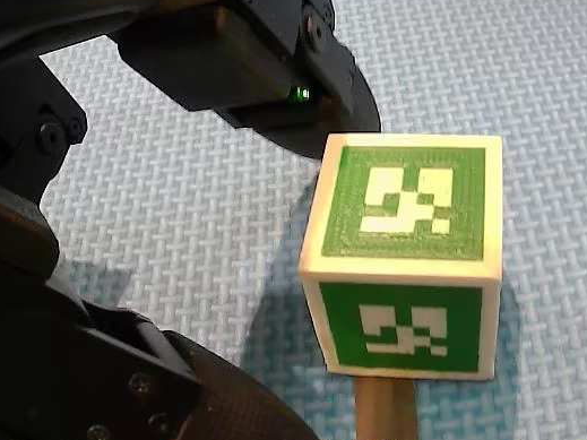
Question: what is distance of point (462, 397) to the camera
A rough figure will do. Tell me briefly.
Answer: Around 15 centimetres.

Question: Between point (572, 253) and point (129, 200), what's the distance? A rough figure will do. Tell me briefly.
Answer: Estimated: 12 centimetres.

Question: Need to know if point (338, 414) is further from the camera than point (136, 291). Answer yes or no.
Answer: no

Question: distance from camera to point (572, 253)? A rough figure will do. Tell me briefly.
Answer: 17 centimetres.

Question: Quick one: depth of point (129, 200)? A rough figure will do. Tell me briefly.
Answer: Around 21 centimetres.

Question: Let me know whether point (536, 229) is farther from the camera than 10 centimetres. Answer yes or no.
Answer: yes

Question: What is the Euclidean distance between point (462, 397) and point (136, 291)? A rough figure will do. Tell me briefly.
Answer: Just about 9 centimetres.

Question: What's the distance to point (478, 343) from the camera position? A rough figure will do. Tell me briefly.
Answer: Roughly 14 centimetres from the viewpoint.

